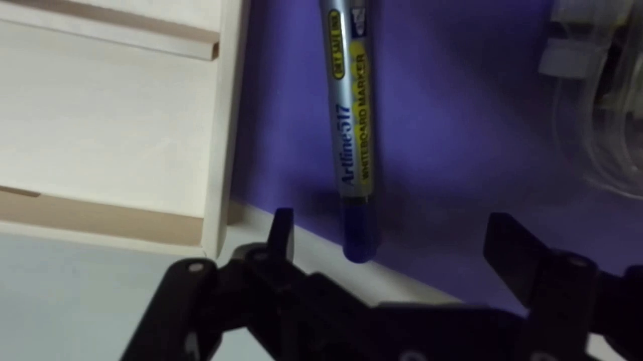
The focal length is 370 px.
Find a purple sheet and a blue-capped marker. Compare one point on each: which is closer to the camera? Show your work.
Purple sheet: at (451, 160), depth ≈ 17.7 cm
Blue-capped marker: at (351, 130), depth ≈ 15.1 cm
Compare the depths: 15.1 < 17.7
Closer: blue-capped marker
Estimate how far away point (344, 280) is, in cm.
20.9
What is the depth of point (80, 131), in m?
0.16
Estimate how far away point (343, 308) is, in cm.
8.6
